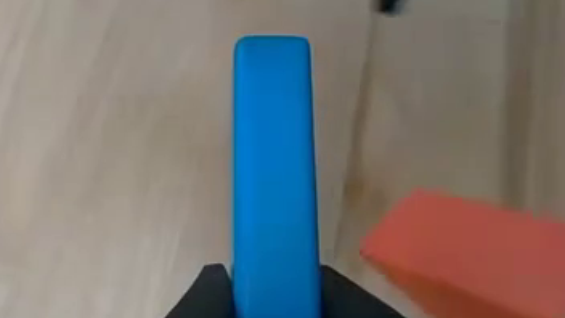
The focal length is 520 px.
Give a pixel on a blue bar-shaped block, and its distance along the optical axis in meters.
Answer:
(272, 204), 0.090 meters

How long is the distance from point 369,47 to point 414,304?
9.1 centimetres

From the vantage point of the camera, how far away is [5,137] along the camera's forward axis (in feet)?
0.542

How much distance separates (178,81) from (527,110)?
4.61 inches

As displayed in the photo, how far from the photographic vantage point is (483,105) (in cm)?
18.7

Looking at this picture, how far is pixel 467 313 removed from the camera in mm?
135

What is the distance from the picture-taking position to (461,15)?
0.202 meters

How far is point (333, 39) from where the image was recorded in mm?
193

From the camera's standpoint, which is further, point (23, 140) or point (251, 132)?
point (23, 140)

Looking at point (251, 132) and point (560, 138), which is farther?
point (560, 138)

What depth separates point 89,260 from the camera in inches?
5.91

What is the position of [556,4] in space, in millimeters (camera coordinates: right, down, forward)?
(97, -55, 208)

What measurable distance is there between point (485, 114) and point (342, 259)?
0.233 ft

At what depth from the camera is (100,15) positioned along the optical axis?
0.624 feet

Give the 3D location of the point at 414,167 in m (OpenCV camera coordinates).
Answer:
(0.041, 0.003, 0.174)

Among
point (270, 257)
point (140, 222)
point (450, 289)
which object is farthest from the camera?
point (140, 222)

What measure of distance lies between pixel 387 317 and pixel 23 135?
0.138 metres

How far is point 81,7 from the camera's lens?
0.191m
